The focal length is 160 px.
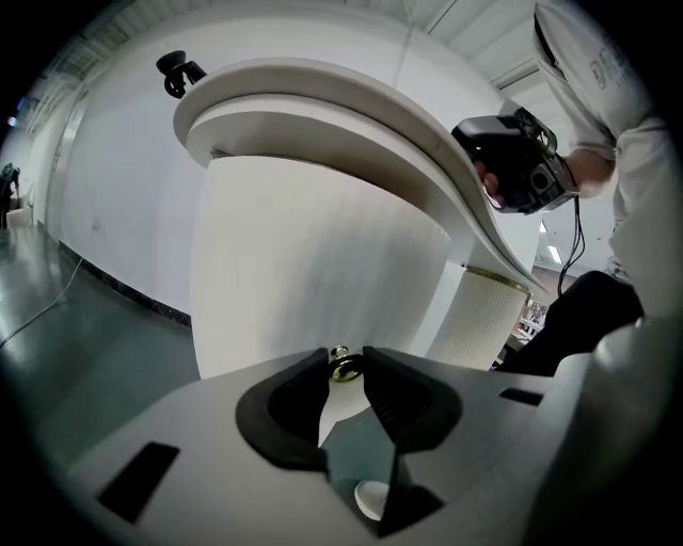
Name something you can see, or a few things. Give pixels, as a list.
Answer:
- small brass knob [343,363]
- drawer [311,246]

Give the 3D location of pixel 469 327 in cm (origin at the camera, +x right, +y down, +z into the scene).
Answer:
(50.4, 22.8, 52.8)

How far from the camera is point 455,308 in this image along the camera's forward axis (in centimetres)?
60.1

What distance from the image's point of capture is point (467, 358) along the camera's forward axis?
0.50 m

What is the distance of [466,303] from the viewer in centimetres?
56.1

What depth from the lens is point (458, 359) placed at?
0.53 m

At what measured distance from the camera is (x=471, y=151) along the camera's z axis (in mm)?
123

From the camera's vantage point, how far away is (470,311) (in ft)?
1.77

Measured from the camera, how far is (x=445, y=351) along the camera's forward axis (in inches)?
22.96

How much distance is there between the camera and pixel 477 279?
0.54m

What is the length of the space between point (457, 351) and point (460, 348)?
0.02 m

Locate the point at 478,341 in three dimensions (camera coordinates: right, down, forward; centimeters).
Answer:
(52.5, 27.4, 48.5)
